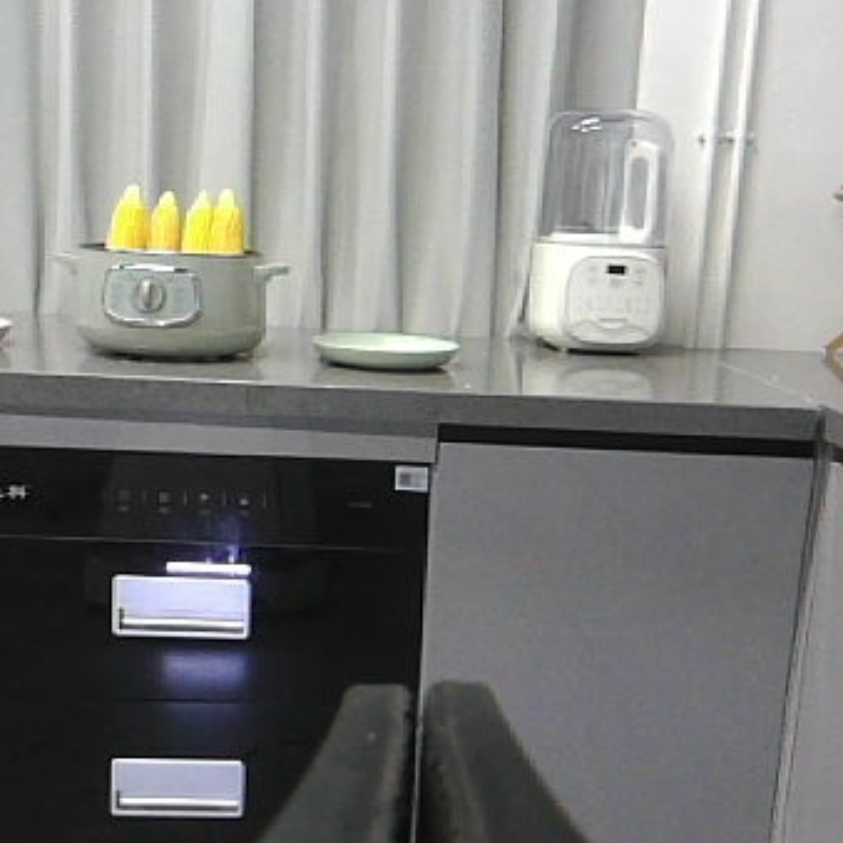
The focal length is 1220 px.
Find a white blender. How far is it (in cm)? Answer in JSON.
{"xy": [598, 272], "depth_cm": 183.9}
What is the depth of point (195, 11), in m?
1.95
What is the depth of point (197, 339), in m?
1.53
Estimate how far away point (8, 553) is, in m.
1.47
